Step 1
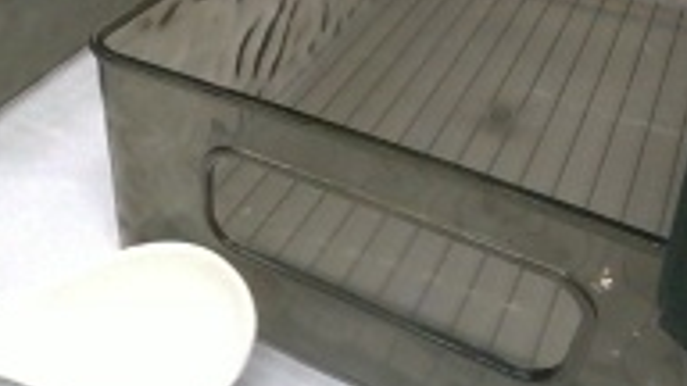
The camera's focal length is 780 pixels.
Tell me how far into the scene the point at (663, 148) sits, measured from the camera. 28.8 centimeters
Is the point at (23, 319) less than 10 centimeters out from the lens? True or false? False
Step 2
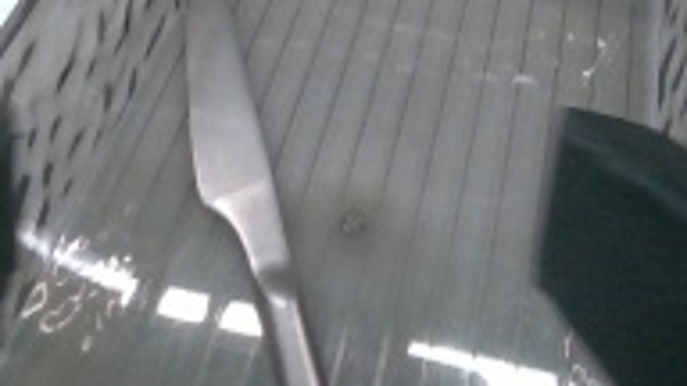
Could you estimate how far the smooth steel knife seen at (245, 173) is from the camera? 21.9 centimeters
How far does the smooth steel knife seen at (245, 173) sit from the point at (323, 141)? 2.6 centimeters
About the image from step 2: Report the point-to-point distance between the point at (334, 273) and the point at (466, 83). 7.6 centimeters
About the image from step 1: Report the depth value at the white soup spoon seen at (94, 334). 18.9 centimeters
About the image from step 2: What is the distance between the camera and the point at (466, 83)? 24.5 centimeters
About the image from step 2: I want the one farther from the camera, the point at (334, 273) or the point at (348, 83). The point at (348, 83)
